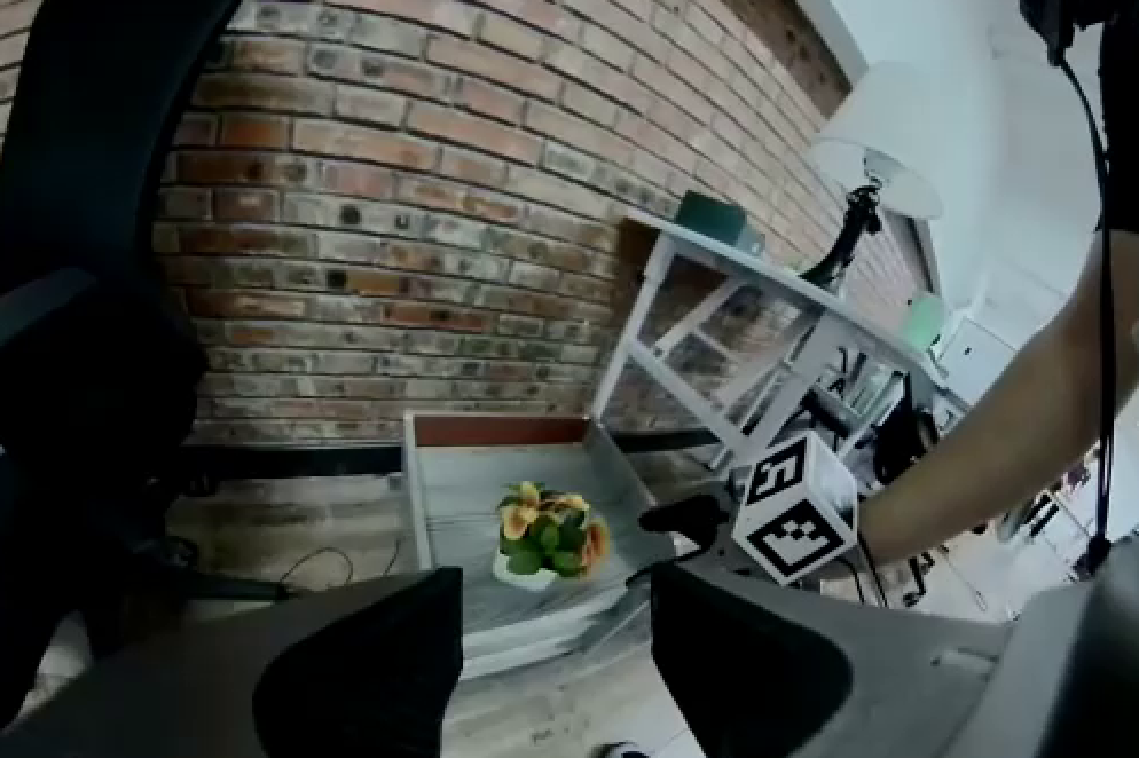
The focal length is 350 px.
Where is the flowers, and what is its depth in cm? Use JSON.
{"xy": [548, 530], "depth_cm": 29.6}
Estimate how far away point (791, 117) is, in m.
0.720
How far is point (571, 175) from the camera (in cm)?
61.9
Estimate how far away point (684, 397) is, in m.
0.607
